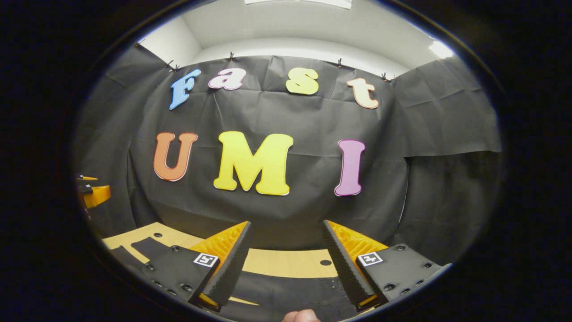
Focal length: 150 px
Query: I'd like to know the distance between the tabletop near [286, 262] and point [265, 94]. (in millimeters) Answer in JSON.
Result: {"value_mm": 974}
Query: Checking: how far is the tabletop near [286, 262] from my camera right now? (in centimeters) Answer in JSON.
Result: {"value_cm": 52.3}
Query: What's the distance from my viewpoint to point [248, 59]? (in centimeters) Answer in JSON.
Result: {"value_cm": 69.7}
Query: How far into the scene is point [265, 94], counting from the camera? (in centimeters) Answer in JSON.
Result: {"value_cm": 68.5}
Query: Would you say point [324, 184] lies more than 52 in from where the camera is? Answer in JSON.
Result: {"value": false}
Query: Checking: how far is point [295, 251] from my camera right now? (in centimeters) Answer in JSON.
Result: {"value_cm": 63.9}
